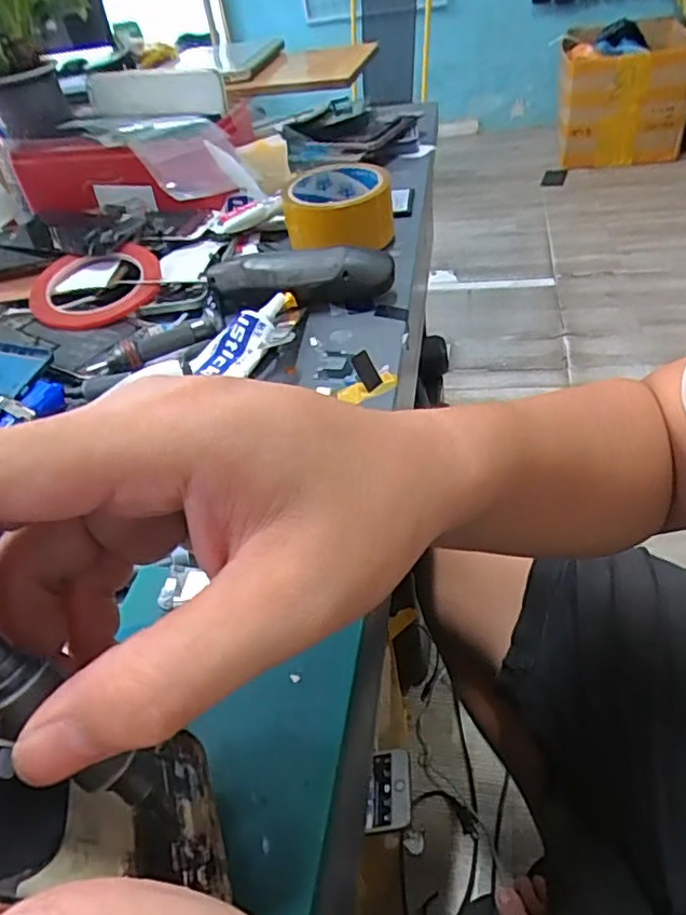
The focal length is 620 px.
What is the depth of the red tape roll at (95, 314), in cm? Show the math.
Edge pixels: (28, 302), (161, 277)
Physical span parallel to the image plane ≈ 11.2 cm
Span in pixels = √((161 - 28)² + (302 - 277)²) = 135 px
Depth = focal length · physical span / span in pixels = 620 · 11.2 / 135 = 51.4 cm
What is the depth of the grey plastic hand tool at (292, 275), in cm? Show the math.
Edge pixels: (207, 282), (394, 275)
Physical span parallel to the image plane ≈ 14.4 cm
Span in pixels = √((394 - 207)² + (282 - 275)²) = 187 px
Depth = focal length · physical span / span in pixels = 620 · 14.4 / 187 = 47.7 cm
